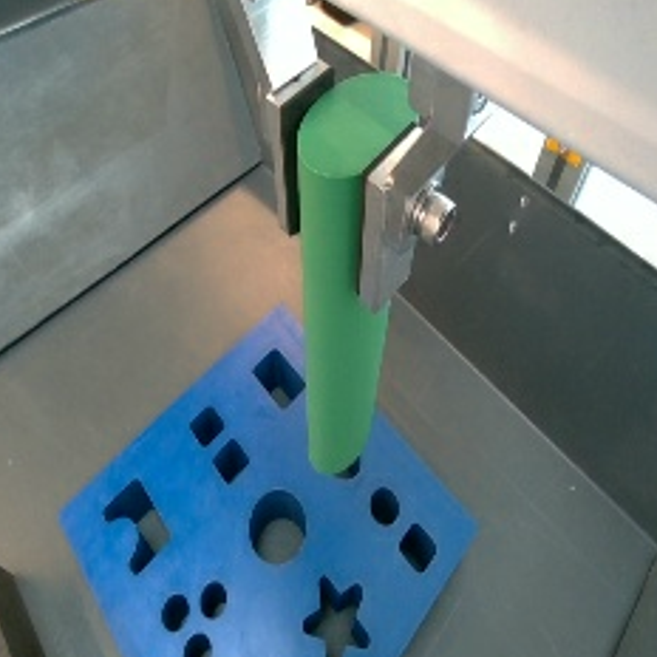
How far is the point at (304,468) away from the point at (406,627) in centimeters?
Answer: 11.3 cm
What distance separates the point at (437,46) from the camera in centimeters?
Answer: 7.9 cm
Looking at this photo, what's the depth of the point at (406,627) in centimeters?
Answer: 30.1 cm
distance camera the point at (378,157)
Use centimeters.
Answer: 12.1 cm
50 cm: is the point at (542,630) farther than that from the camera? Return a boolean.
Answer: false
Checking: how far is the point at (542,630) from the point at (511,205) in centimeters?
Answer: 26.4 cm
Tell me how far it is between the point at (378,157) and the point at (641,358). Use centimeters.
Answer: 32.9 cm
